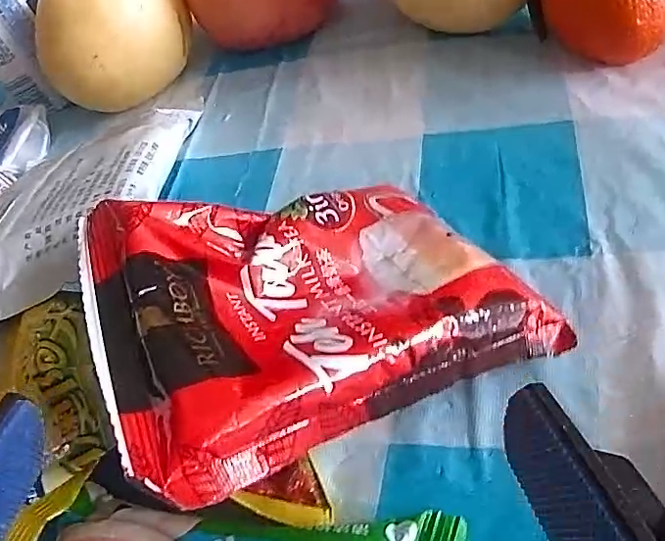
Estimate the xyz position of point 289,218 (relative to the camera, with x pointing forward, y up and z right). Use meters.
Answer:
(0.153, 0.013, -0.011)

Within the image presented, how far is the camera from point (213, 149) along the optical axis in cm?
24.7

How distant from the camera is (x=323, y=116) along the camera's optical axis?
23.6 cm

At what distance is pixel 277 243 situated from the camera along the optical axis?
14.6 cm

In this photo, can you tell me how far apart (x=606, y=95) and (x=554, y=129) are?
0.027 metres

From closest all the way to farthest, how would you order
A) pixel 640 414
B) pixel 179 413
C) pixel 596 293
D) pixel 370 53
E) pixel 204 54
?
pixel 179 413, pixel 640 414, pixel 596 293, pixel 370 53, pixel 204 54

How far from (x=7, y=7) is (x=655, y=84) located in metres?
0.302

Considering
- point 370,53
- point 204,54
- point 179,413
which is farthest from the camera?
point 204,54

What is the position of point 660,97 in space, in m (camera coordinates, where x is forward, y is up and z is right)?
(0.189, 0.060, 0.121)

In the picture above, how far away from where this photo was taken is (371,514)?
0.146 m

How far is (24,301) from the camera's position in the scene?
0.155 meters

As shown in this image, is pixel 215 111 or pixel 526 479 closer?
pixel 526 479

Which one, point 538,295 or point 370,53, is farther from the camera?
point 370,53

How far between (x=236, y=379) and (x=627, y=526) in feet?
0.245

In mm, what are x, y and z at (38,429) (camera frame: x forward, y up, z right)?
(104, -32, -56)

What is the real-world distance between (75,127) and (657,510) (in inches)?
12.17

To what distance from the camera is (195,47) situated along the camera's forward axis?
0.301m

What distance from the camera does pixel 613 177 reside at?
178 mm

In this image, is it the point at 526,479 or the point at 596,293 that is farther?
the point at 596,293

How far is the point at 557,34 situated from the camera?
0.685ft

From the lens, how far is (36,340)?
0.140 m

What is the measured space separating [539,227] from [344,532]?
10.6cm

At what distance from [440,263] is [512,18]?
0.147 meters
